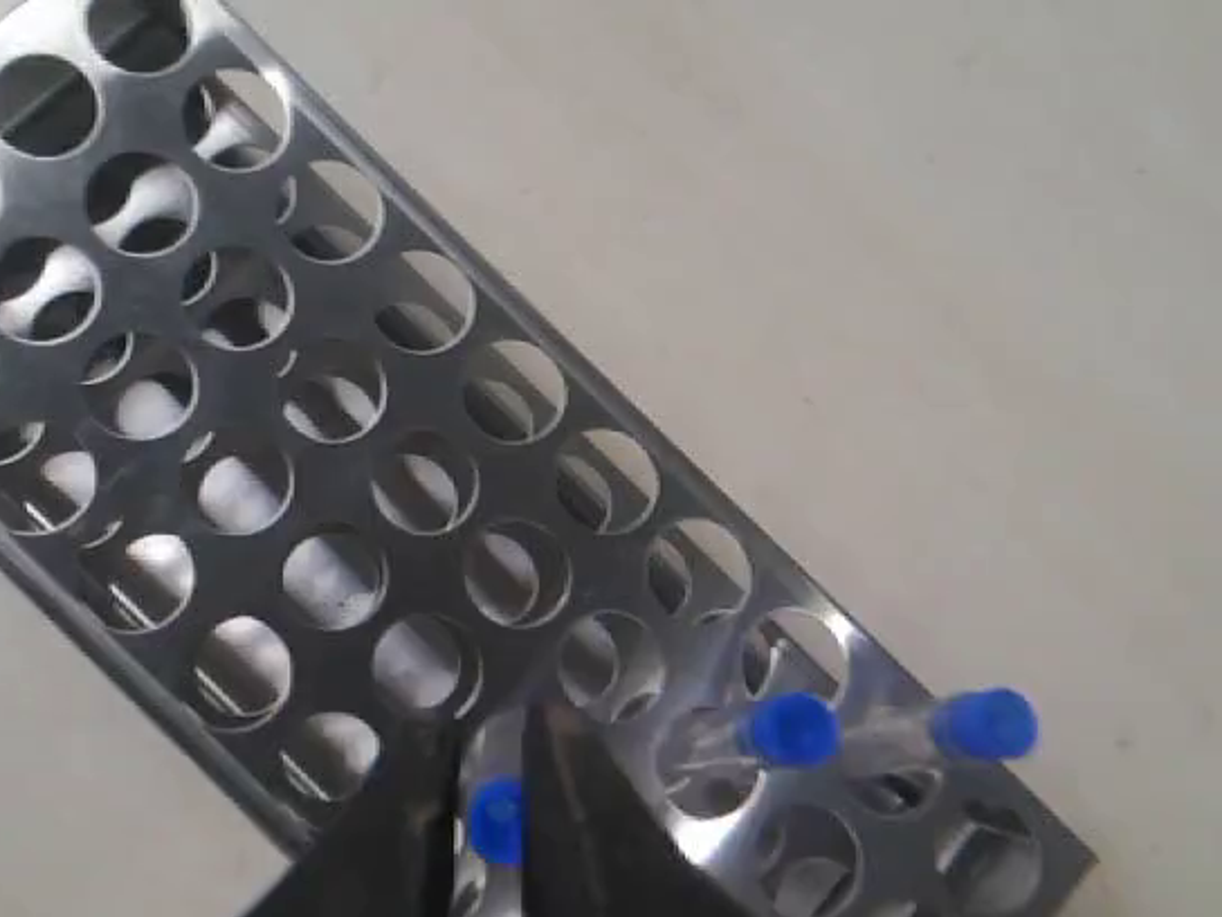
* **the blue cap located at (789, 731) width:** 1.2 centimeters
* **length of the blue cap located at (789, 731):** 1.8 centimeters
* **sensor-to-blue cap located at (789, 731) distance:** 18.4 centimeters
